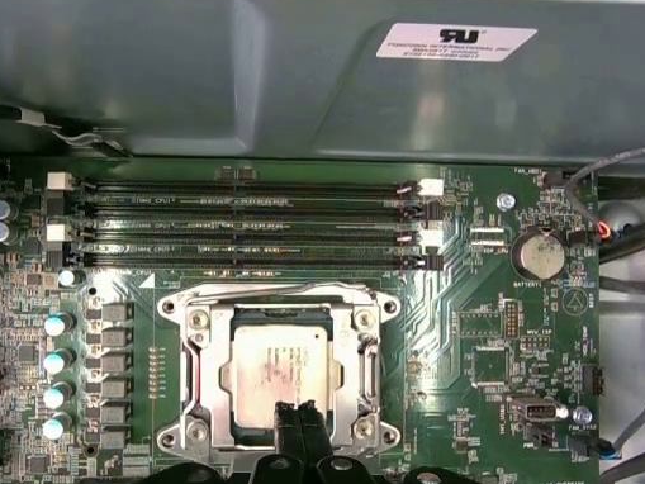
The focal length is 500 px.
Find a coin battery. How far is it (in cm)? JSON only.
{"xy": [536, 252], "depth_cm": 21.7}
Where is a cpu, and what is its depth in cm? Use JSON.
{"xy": [271, 368], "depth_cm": 20.8}
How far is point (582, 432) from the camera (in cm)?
22.4
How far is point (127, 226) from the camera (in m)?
0.212
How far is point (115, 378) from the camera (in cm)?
21.0
